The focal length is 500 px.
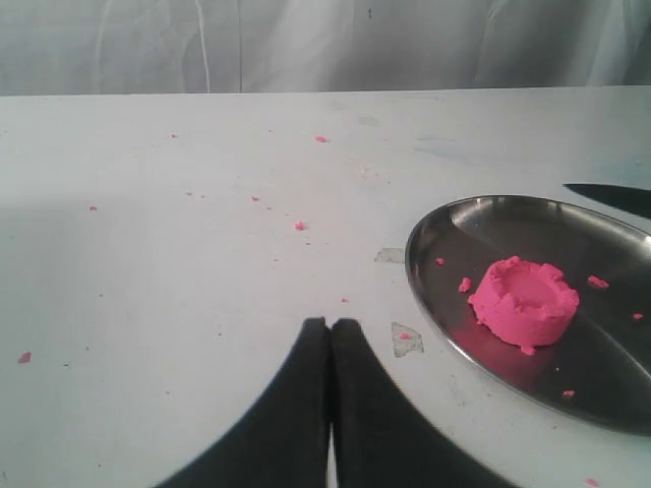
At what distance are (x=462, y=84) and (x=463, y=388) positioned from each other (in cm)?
63.9

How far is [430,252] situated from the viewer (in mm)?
424

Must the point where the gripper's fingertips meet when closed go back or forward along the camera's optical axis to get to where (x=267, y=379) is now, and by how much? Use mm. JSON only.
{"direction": "forward", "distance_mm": 185}

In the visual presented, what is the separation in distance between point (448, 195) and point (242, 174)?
0.214 metres

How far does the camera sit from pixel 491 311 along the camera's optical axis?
0.345 m

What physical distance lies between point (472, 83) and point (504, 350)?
60.6cm

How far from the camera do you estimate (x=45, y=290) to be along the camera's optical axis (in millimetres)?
351

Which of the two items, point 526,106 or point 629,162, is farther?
point 526,106

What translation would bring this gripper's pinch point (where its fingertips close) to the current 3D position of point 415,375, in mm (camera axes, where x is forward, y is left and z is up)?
(198, -56, -66)

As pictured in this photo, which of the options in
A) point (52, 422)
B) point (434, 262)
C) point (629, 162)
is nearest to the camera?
point (52, 422)

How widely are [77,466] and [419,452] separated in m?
0.248

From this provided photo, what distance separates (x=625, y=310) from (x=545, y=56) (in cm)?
59.0

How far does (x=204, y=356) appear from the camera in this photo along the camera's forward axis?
1.033ft

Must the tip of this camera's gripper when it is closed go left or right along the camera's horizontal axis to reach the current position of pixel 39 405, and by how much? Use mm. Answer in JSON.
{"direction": "left", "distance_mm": 158}

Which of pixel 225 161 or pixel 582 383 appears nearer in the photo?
pixel 582 383

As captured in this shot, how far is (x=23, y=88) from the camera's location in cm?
68.7

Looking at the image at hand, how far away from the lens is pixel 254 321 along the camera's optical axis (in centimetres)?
34.4

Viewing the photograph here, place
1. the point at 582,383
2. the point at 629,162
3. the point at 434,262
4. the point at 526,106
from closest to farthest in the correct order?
the point at 582,383 → the point at 434,262 → the point at 629,162 → the point at 526,106

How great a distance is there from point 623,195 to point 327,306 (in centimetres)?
38.8

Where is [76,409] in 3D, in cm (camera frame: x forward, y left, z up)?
(27.8, 13.6, -10.3)

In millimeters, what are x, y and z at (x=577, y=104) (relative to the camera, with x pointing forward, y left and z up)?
(805, -402, 187)

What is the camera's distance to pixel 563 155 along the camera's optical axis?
0.632 meters

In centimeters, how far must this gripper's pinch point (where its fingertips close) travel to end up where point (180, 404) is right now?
19.9

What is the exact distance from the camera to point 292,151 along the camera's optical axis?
22.60 inches

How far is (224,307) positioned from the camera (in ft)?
1.155

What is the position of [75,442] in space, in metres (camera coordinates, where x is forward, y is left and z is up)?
(0.262, 0.129, -0.115)
